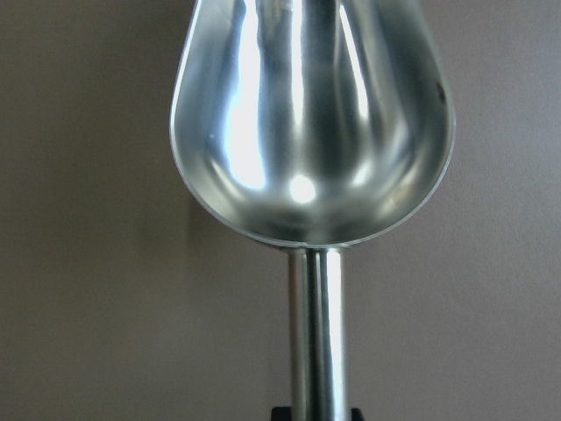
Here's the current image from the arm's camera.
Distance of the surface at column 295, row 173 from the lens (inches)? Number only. 6.4
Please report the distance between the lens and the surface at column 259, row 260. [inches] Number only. 8.3
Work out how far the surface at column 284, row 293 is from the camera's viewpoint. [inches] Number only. 8.3
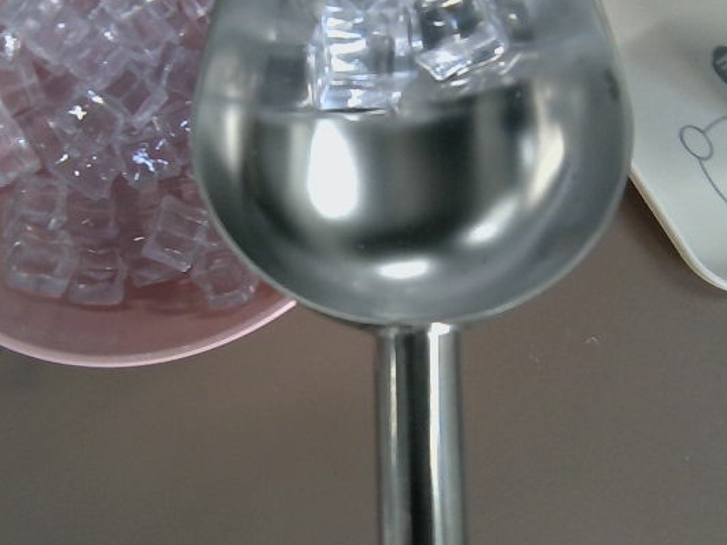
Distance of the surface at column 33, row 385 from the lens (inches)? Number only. 12.0
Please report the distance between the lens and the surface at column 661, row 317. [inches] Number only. 11.7
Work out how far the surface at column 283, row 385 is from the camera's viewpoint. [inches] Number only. 11.8
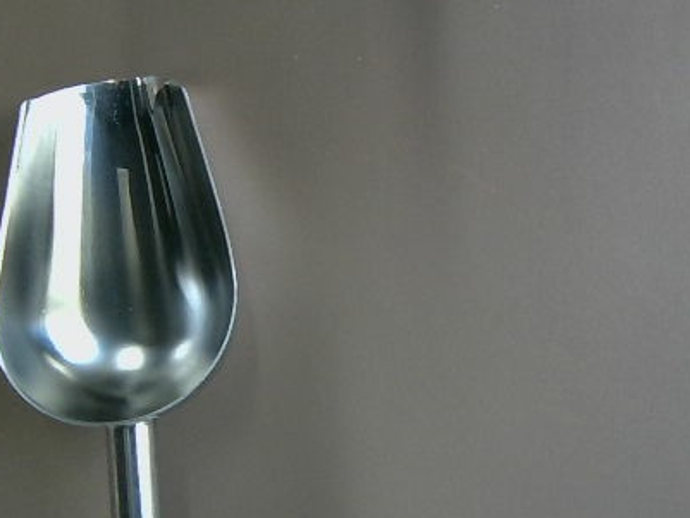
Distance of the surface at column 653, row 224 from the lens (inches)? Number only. 13.3
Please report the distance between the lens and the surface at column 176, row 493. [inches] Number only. 14.3
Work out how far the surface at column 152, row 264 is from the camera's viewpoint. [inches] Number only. 13.3
